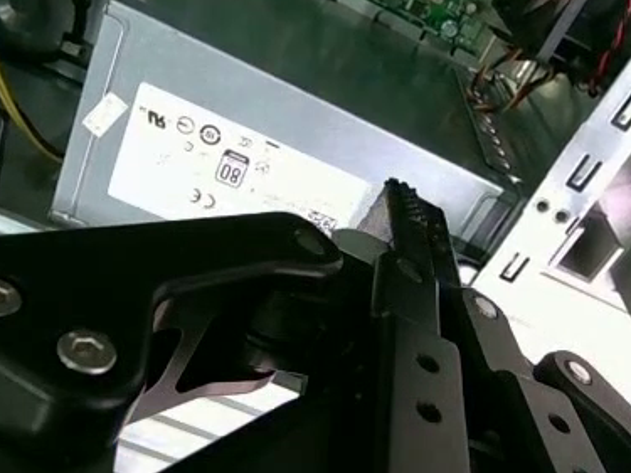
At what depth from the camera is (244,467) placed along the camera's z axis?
0.076 meters

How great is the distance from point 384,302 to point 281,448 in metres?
0.038

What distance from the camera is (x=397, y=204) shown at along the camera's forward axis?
155 mm

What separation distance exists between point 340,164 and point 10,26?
0.232 metres

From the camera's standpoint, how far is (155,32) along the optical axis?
0.661 feet

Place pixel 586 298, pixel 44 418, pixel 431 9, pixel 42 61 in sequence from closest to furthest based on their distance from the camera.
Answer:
pixel 44 418
pixel 431 9
pixel 42 61
pixel 586 298

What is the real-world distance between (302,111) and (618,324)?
0.313m

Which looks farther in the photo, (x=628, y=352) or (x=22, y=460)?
(x=628, y=352)

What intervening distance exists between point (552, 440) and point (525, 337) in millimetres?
370

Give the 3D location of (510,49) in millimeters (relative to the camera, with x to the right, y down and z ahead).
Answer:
(86, -82, 292)

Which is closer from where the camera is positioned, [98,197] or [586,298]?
[98,197]

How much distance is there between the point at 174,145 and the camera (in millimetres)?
218

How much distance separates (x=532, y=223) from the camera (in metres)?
0.206

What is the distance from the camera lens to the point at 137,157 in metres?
0.221

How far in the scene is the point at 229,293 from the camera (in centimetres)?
10.4

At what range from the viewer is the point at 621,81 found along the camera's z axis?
7.11 inches

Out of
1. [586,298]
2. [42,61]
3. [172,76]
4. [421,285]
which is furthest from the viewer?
[586,298]

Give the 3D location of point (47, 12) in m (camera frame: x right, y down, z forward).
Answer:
(-0.136, -0.114, 0.353)

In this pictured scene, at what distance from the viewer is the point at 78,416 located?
0.233 ft

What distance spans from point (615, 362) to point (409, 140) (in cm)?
31.3

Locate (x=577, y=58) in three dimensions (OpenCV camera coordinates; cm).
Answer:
(7.8, -5.3, 19.5)

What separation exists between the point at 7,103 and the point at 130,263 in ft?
0.739

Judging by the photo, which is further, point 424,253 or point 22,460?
point 424,253
